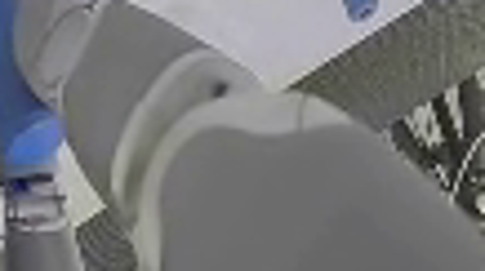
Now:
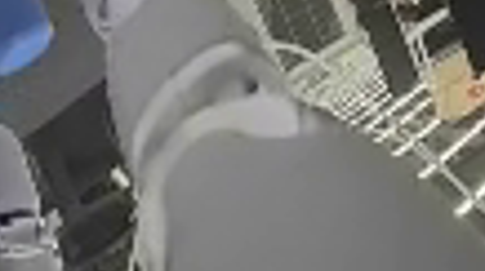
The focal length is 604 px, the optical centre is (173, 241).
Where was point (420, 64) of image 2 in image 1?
out of view
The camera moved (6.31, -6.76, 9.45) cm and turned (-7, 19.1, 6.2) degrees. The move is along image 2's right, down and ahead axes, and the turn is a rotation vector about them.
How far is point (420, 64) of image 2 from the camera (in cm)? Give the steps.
In image 1: out of view, so can't triangulate
Estimated depth ≈ 311.9 cm
